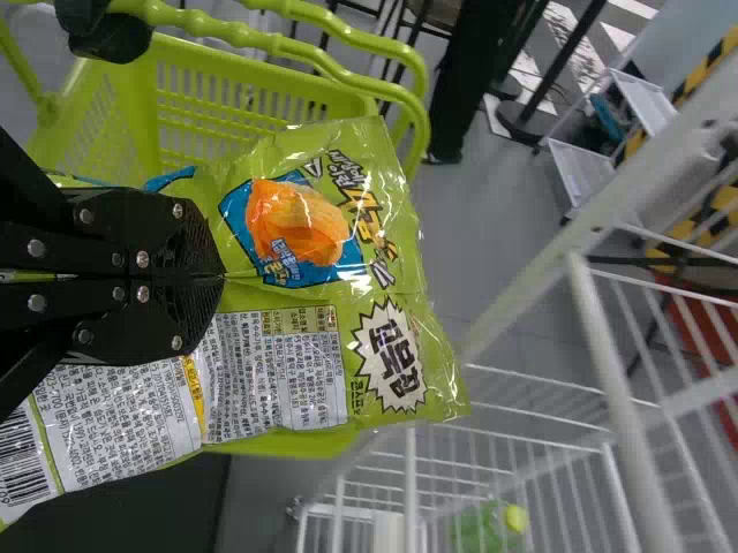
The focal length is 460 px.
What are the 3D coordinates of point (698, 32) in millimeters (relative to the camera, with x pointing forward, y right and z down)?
(2088, 1500, -1121)

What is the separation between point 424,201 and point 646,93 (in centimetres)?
113.6

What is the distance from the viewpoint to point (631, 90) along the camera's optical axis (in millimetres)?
1969

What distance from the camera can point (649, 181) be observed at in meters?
0.236

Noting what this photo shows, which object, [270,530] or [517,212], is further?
[517,212]

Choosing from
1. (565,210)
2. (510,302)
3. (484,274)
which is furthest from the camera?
(565,210)

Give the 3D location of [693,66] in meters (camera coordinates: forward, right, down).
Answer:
(2.094, 1.485, -0.970)

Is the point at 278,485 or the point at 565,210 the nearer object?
the point at 278,485

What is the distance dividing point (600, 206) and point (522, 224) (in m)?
1.773

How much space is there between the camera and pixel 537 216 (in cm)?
202.1

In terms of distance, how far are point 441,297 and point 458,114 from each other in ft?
2.739

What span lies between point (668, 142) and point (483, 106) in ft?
8.122

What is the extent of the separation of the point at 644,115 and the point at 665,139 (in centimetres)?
194.8

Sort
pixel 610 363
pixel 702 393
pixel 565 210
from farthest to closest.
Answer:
pixel 565 210
pixel 702 393
pixel 610 363

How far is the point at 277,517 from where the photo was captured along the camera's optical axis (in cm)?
95.5

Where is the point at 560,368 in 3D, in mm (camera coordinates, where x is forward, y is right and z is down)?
(1529, 631, 320)

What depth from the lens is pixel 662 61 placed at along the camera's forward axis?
2.254 metres

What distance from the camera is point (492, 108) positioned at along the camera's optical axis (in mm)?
2497

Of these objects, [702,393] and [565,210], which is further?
[565,210]

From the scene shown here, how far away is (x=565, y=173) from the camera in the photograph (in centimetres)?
215.8

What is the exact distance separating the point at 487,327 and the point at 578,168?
2.151m

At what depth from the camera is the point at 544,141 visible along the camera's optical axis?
90.61 inches

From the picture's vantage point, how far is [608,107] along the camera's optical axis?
8.538 ft
